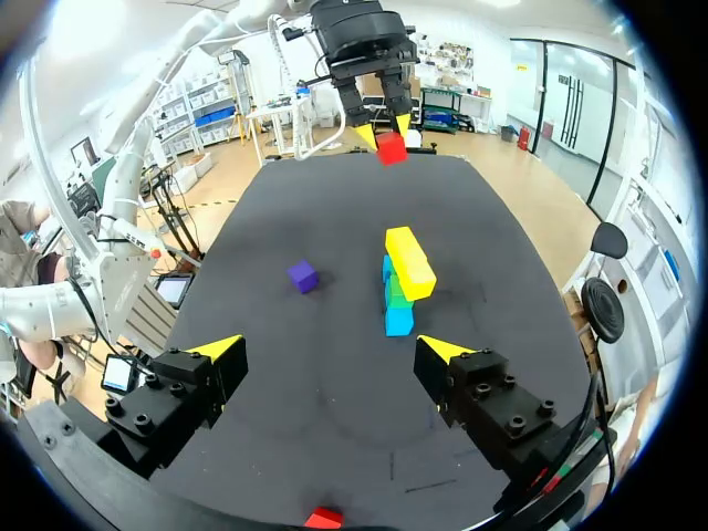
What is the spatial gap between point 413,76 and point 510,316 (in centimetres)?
371.6

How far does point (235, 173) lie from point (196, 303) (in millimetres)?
2659

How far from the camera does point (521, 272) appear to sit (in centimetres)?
32.7

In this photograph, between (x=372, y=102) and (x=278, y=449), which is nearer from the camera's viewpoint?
(x=278, y=449)

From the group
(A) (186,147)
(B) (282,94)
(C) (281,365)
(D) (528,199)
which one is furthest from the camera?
(A) (186,147)

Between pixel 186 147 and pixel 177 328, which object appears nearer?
pixel 177 328

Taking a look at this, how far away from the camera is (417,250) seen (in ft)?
0.866

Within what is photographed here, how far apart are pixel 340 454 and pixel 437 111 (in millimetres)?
4330

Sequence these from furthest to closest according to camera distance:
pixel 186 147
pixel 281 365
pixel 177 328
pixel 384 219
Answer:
pixel 186 147, pixel 384 219, pixel 177 328, pixel 281 365

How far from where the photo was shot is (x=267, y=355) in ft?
0.908

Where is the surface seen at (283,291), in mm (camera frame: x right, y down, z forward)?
(-84, 52, 348)

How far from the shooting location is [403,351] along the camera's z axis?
26.8cm

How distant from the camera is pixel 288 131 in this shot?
346.7cm

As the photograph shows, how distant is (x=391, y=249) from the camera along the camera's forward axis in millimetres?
285

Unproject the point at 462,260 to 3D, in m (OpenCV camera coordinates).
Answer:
(0.212, 0.005, 0.362)

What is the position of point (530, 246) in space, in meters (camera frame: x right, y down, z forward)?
(0.402, -0.024, 0.369)

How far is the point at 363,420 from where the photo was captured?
0.696ft

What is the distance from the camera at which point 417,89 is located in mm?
2771

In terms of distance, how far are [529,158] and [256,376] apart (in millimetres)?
4365

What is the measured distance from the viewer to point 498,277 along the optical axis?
329mm

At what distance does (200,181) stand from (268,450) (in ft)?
10.308

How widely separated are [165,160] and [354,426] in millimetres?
1542

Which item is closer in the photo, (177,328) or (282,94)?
(177,328)
